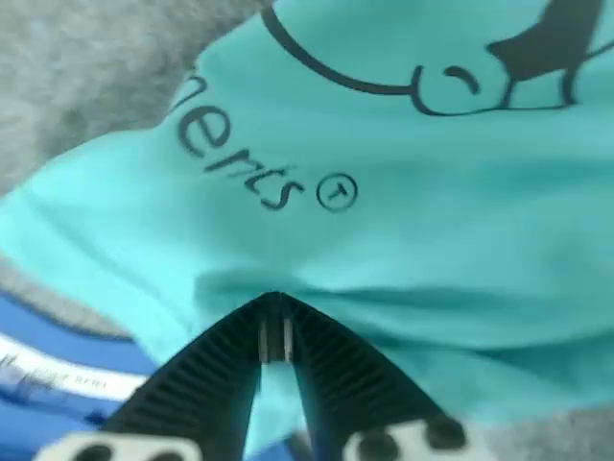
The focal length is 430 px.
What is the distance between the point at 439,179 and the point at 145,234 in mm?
92

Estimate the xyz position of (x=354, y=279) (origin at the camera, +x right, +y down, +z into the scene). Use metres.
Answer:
(0.016, 0.015, 0.137)

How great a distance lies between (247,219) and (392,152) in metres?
0.048

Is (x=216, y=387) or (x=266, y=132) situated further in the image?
(x=266, y=132)

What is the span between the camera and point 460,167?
130 mm

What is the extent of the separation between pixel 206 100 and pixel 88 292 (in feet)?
0.244

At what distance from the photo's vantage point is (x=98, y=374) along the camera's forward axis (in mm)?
169

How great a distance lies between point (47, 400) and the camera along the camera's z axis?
17.4cm

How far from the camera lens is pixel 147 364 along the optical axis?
0.167 metres

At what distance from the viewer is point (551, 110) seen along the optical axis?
0.126 metres

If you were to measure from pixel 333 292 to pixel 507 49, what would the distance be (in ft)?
0.287

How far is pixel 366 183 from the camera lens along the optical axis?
0.132 meters

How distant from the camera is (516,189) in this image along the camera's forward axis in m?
0.131

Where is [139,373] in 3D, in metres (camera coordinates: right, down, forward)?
(-0.064, 0.055, 0.168)

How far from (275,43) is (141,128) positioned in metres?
0.051

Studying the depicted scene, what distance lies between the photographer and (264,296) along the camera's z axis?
0.129 meters

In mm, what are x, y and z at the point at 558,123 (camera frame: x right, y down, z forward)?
(74, -31, 126)

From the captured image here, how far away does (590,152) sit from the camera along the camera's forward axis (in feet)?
0.416

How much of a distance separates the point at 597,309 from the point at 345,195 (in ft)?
0.293

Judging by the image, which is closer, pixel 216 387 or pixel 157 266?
pixel 216 387
